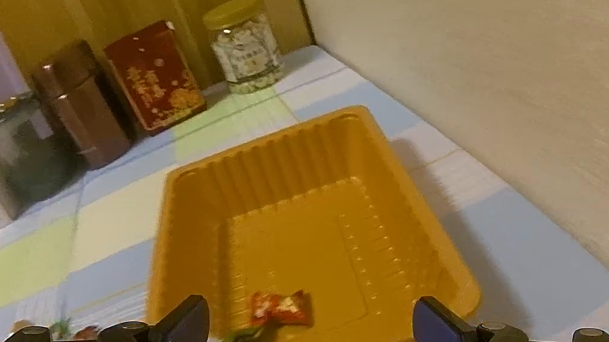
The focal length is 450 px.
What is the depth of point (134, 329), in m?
0.09
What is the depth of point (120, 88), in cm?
67.1
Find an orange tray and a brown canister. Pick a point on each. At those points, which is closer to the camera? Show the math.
Orange tray: pixel (317, 208), depth ≈ 43.2 cm
Brown canister: pixel (71, 84), depth ≈ 59.0 cm
Depths: 43.2 < 59.0
Closer: orange tray
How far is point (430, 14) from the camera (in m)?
0.38
